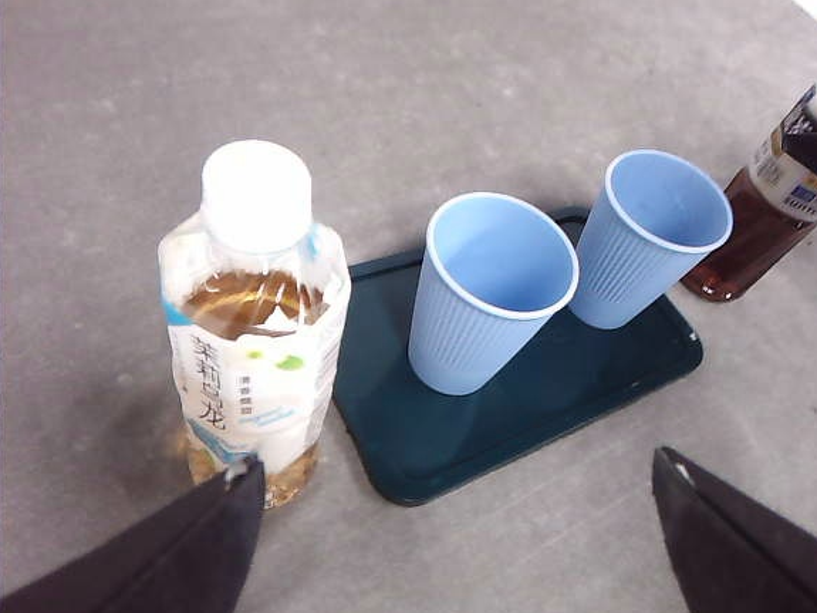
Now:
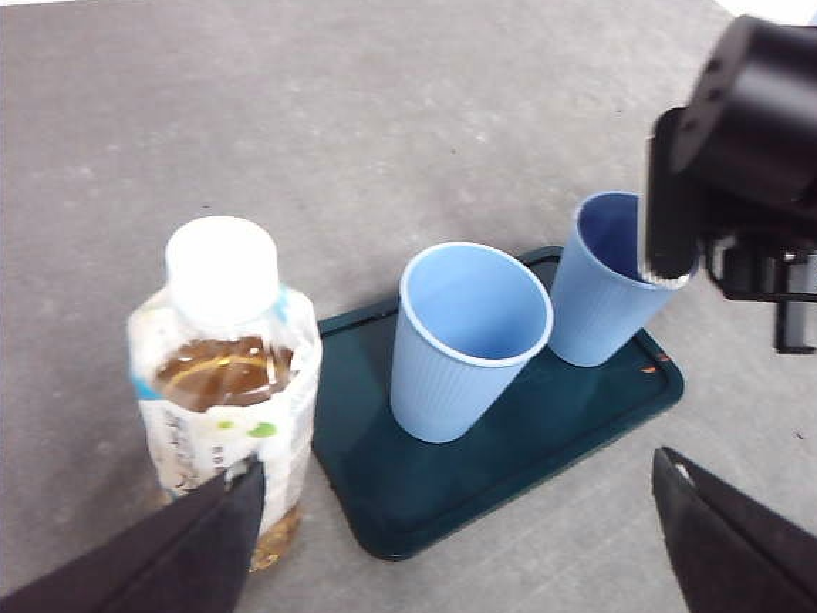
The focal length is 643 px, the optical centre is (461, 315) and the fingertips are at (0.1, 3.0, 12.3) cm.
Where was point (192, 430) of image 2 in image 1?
[221, 358]
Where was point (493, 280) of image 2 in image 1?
[520, 233]
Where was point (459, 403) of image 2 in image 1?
[479, 355]
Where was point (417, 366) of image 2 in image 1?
[439, 315]
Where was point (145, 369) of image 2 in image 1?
[175, 294]
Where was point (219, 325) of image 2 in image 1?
[252, 252]
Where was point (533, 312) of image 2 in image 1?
[559, 267]
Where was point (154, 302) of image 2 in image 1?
[185, 226]
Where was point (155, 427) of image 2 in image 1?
[183, 354]
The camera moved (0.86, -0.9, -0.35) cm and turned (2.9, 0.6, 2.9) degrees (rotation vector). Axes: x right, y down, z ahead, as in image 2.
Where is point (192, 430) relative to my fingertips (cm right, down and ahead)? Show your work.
Match in image 1: (221, 358)
Lens distortion: small
Corrected for the turn = (221, 358) rotated by (-2.9, -0.6, -2.9) degrees = (215, 403)
Disparity in y = 403 - 430 = -27 px
Pixels from centre = 403 - 315 = 88 px
Depth = (focal length * move down - pixels from centre * move ahead) / disparity = (643 * (-0.9) - 88 * (-0.35)) / (-27) = (-578.7 - (-30.8)) / (-27) = -547.9 / (-27) = 20.3 cm
Right of the camera = (x - centre x) * depth / focal length = (192 - 461) * 20.3 / 643 = -8.5 cm
Down from the camera = (y - centre y) * depth / focal length = (430 - 315) * 20.3 / 643 = 3.6 cm
Offset = (right, down, depth) - fingertips = (-8.5, 3.6, 20.3) - (0.1, 3.0, 12.3) = (-8.6, 0.6, 8.0) cm
Between the fingers? no
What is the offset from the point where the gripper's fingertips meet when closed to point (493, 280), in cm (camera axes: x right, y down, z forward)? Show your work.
Match in image 1: (520, 233)
Lens distortion: small, but the shift is too small to rely on once the turn is undone
Estimated depth: about 37.3 cm
Right of the camera = (x - centre x) * depth / focal length = (493 - 461) * 37.3 / 643 = 1.9 cm
Down from the camera = (y - centre y) * depth / focal length = (280 - 315) * 37.3 / 643 = -2.0 cm
Offset = (right, down, depth) - fingertips = (1.9, -2.0, 37.3) - (0.1, 3.0, 12.3) = (1.8, -5.0, 25.0) cm
Between the fingers? no
